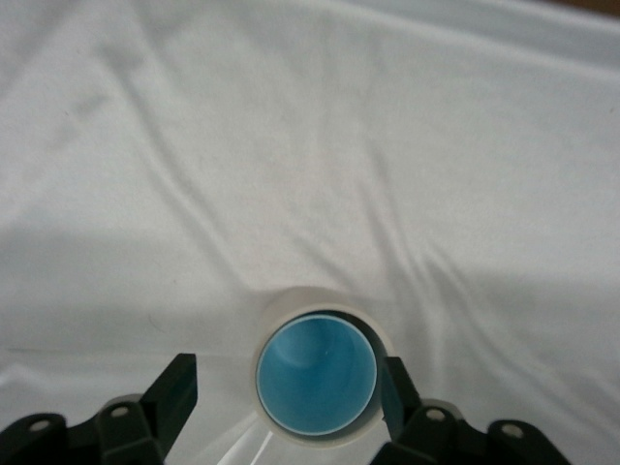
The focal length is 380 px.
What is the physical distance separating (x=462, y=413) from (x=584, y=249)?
192 millimetres

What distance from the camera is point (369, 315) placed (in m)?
0.326

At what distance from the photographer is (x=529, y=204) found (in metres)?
0.342

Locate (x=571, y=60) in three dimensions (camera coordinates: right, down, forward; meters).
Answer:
(0.237, -0.162, 0.341)

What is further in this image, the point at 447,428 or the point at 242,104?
the point at 242,104

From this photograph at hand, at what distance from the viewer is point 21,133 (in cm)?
28.3

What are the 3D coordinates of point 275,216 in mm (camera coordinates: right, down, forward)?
(-31, -17, 312)

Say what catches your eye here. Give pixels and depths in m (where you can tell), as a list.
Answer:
- blue cup (317,372): 0.303 m
- white mug (292,303)

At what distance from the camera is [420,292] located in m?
0.331

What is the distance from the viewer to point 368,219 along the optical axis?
1.058 ft

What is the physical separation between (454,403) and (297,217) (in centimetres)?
22.2

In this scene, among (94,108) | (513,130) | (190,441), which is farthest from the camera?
(513,130)

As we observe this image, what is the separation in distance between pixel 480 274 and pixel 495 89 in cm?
16.6

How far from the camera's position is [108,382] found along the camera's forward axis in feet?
0.980

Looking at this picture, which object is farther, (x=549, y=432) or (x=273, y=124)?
(x=549, y=432)

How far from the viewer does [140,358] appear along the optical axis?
30.2 cm

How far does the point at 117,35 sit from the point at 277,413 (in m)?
0.302

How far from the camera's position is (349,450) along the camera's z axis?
1.082 ft
